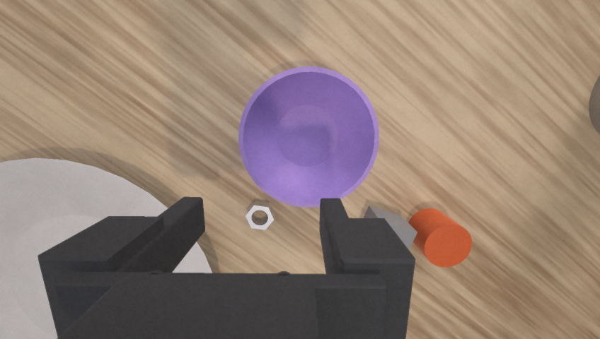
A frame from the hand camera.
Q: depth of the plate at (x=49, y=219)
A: 20.4 cm.
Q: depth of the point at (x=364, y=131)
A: 17.4 cm.
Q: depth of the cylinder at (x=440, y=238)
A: 18.2 cm.
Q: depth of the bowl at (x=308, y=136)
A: 19.1 cm.
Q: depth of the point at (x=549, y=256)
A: 22.1 cm.
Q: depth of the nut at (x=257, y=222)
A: 20.5 cm.
